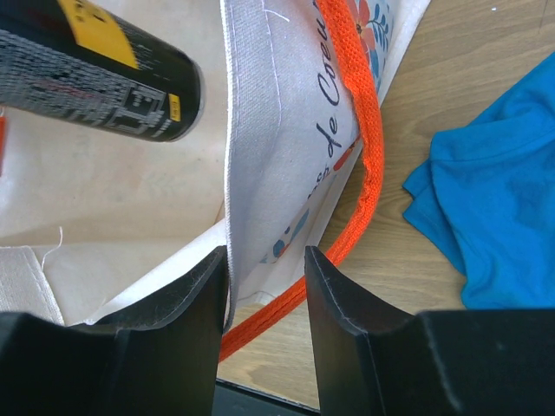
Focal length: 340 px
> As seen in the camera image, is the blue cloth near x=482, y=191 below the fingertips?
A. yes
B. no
B
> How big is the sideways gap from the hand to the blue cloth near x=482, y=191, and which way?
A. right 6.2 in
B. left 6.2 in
A
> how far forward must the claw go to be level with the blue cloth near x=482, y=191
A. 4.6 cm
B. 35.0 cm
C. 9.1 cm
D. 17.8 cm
C
